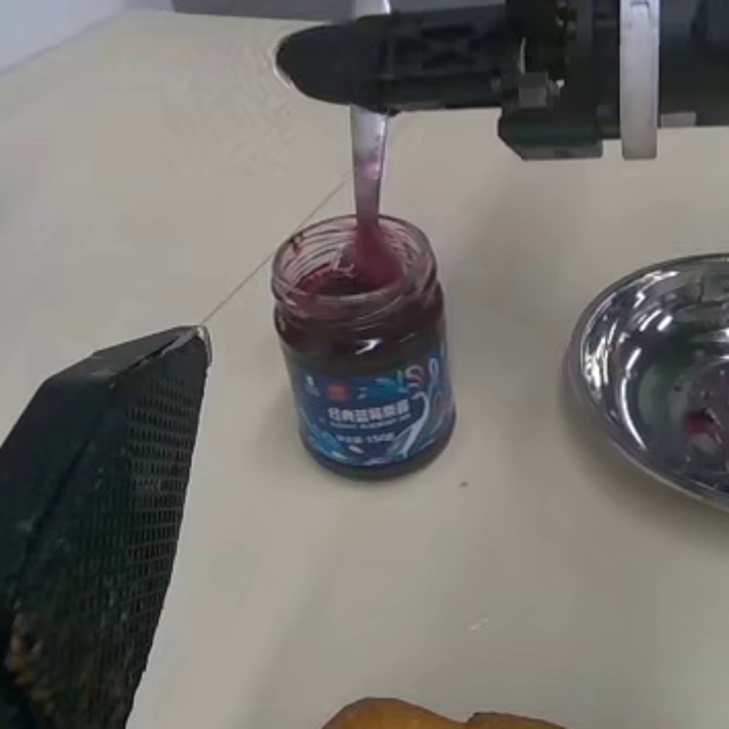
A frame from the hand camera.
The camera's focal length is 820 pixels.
1. Do you know how wide the jar @ column 365, row 346 is?
5.1 centimeters
2. Depth to the jar @ column 365, row 346, please.
25.4 centimeters
3. how big is the jar @ column 365, row 346 lengthwise
9.0 centimeters
